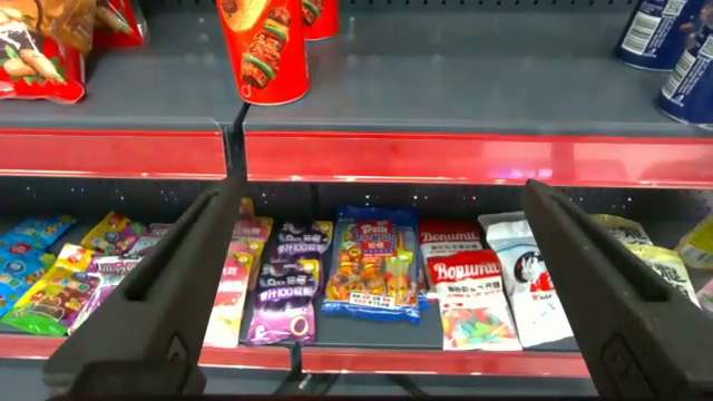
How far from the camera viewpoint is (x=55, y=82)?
1.101 feet

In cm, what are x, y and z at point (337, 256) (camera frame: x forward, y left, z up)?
(66.4, 3.3, -9.0)

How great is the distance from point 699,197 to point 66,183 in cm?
130.4

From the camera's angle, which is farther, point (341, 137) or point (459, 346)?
point (459, 346)

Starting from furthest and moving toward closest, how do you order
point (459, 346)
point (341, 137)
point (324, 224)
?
point (324, 224)
point (459, 346)
point (341, 137)

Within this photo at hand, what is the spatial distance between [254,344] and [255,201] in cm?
30.4

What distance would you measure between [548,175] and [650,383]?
24.9cm

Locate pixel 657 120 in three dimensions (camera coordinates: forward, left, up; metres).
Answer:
(0.292, -0.245, 0.070)

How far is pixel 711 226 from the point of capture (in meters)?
0.62

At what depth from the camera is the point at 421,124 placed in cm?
28.7

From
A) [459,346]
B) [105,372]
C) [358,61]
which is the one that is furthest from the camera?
[459,346]

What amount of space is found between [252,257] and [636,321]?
0.64 m

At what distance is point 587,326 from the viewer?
8.9cm

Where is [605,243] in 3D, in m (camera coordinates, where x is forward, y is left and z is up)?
(0.093, -0.065, -0.009)

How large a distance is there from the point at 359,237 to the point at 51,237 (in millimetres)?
654

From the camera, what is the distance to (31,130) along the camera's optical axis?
31.1 cm

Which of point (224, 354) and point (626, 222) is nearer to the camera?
point (224, 354)

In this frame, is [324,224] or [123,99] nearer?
[123,99]

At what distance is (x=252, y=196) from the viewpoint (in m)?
0.76

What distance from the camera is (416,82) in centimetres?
34.3

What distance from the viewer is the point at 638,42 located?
0.36 metres

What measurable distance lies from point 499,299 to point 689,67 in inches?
16.51

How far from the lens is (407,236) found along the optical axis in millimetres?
703
